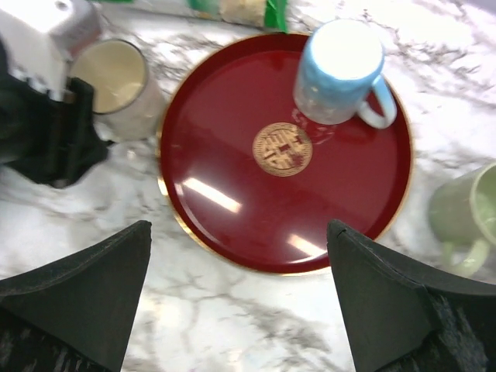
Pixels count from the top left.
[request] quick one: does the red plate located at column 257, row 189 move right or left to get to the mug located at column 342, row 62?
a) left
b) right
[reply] b
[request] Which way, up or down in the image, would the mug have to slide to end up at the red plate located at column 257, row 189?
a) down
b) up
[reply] a
